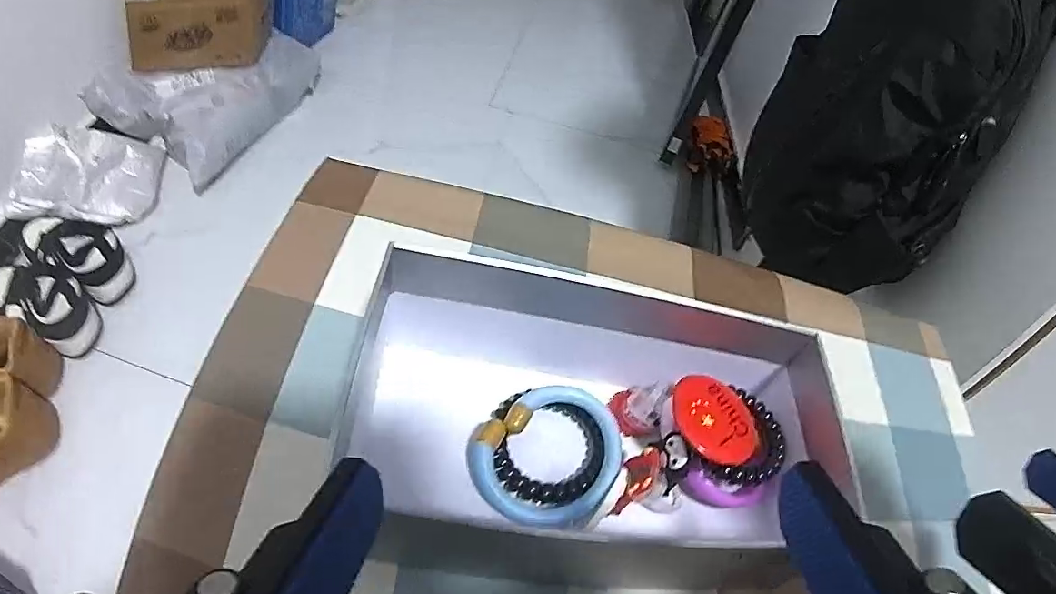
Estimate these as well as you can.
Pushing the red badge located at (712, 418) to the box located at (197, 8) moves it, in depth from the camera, farther
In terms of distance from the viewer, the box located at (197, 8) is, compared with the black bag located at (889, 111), farther.
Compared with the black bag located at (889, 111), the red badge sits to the left in the photo.
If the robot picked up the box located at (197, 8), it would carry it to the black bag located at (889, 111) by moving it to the right in the frame.
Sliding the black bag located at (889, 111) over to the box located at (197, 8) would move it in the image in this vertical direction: up.
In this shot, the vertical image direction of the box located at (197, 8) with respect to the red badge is up.
